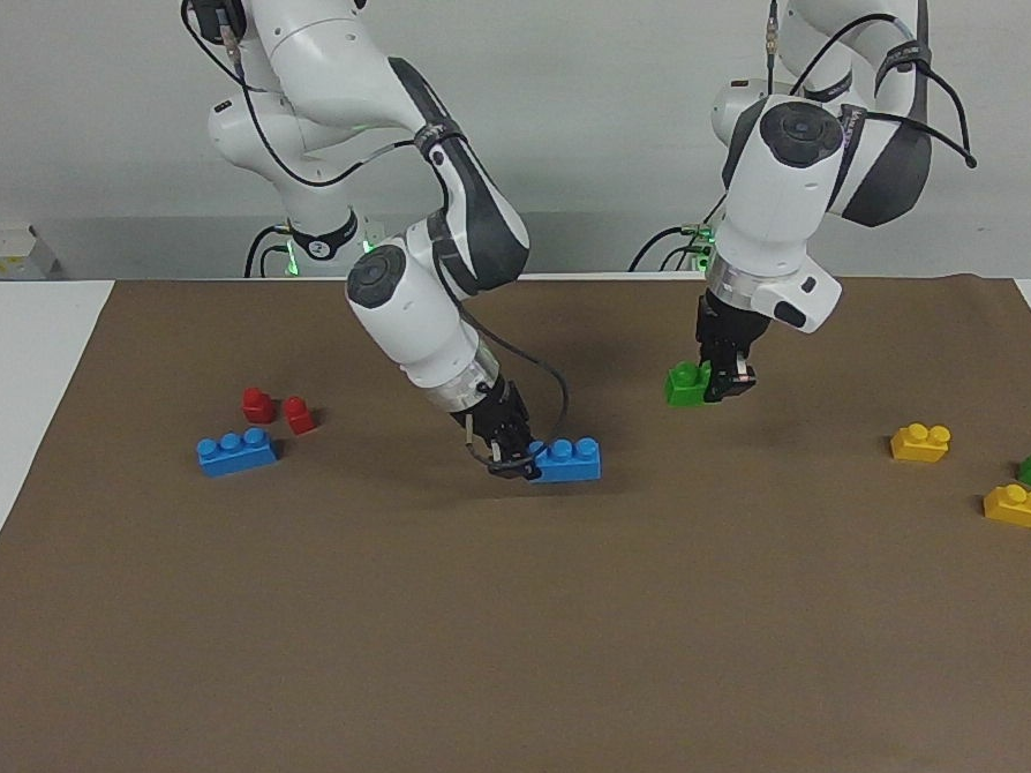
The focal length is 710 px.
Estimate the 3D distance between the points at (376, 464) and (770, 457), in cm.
57.4
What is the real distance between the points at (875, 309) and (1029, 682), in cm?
61.4
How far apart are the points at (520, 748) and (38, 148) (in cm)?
178.8
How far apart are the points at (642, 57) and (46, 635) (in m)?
1.515
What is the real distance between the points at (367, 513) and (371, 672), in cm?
21.5
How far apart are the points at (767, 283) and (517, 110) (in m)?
1.193
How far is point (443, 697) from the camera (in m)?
0.837
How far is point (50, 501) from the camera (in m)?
0.970
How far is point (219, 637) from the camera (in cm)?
87.2
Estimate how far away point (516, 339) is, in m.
1.165
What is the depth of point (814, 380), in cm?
111.6
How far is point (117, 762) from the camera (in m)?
0.790
